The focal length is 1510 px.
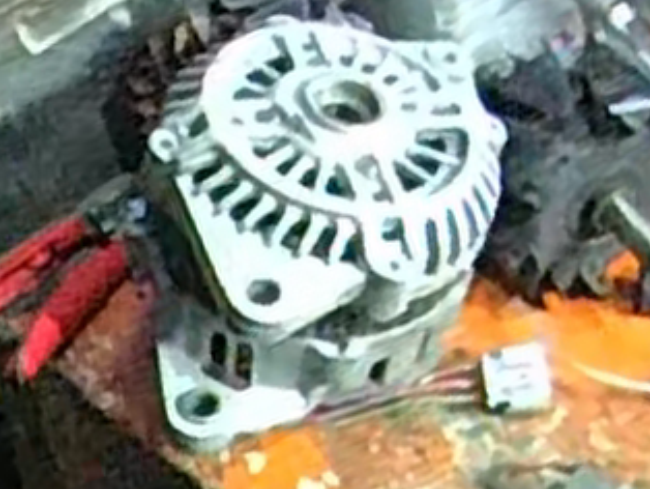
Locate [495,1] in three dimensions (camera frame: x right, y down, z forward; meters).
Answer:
(0.092, -0.131, 0.815)

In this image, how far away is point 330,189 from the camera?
569 mm

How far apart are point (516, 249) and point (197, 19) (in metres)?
0.18

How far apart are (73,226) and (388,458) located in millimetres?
204

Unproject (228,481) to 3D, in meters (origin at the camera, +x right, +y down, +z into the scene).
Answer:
(-0.041, 0.100, 0.637)

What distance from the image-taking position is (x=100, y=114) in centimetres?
74.4

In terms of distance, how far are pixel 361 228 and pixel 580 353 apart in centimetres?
16.1

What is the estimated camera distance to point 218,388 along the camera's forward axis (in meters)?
0.60

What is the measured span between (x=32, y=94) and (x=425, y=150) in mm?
223

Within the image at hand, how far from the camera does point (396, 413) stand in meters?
0.65

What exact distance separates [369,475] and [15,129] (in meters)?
0.24

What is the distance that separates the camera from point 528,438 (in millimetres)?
647

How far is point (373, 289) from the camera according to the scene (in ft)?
1.83

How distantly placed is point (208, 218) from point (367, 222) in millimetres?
60

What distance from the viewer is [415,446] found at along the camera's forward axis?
2.116 feet

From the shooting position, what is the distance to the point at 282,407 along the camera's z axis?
0.60 metres

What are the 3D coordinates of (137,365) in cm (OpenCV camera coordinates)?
(-8.5, 5.5, 68.1)

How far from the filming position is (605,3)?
816 mm
